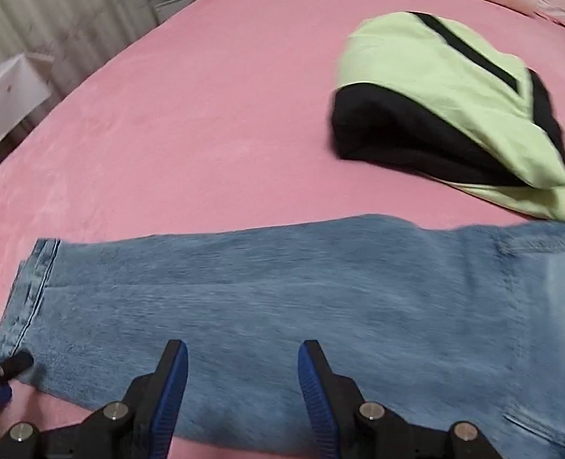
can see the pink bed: Y
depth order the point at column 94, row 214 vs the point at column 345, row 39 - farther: the point at column 345, row 39
